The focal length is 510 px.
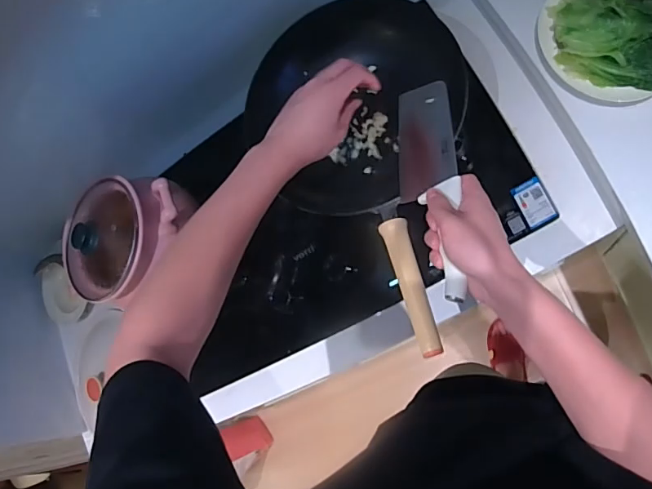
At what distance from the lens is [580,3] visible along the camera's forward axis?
0.546 meters

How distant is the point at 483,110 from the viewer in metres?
0.728

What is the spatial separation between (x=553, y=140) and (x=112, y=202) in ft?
2.155

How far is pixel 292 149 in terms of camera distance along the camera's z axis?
499 mm

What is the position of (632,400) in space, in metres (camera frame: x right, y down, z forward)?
(0.239, 0.123, 0.330)

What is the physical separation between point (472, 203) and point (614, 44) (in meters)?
0.316

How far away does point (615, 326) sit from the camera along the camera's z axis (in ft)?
4.019

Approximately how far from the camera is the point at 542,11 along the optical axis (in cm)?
59.2

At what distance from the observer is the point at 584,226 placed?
644 mm

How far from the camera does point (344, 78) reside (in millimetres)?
517

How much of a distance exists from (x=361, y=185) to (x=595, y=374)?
0.426 meters

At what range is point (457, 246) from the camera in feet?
1.430

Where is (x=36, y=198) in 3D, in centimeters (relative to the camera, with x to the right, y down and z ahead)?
(-58.3, -9.5, 89.5)

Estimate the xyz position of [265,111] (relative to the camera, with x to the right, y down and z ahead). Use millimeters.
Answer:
(-89, -191, 708)

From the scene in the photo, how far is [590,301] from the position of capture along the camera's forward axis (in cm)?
128.7

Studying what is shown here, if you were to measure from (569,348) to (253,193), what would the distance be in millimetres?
315

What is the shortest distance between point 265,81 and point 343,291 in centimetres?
33.8
